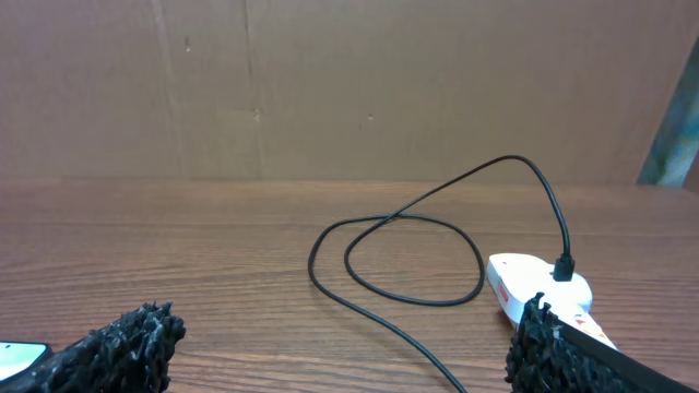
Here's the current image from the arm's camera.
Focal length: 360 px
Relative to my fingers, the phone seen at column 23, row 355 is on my left.
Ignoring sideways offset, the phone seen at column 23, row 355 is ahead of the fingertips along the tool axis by 13.8 cm.
